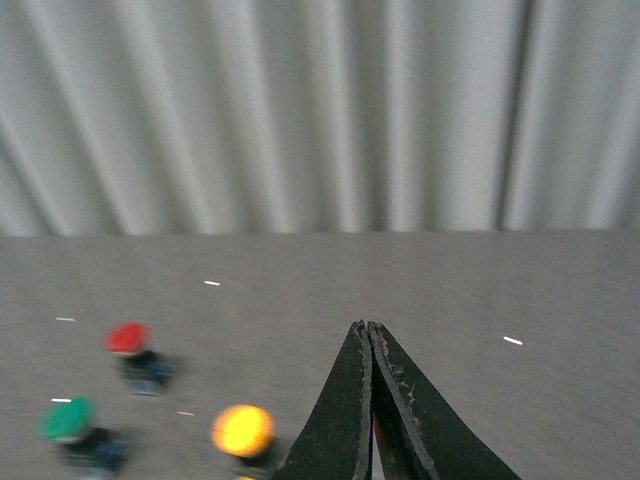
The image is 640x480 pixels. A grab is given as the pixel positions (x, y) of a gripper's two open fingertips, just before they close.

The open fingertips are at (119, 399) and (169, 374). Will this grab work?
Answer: No

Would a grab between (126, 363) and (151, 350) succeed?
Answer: No

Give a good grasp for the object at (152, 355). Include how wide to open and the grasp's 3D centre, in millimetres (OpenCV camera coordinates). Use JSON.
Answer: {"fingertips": [[110, 371], [165, 343]], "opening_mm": 57, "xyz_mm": [-187, 116, 408]}

